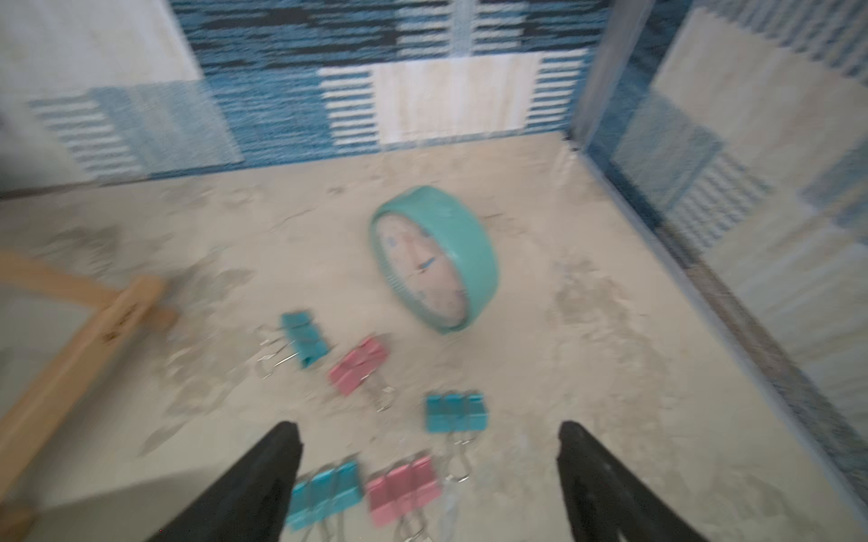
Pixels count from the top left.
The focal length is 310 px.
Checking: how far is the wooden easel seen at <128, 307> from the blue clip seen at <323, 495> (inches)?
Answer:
8.6 inches
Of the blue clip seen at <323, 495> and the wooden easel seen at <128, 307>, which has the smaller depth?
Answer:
the blue clip
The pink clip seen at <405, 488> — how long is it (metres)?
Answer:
0.052 metres
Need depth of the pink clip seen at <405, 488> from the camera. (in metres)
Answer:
0.226 metres
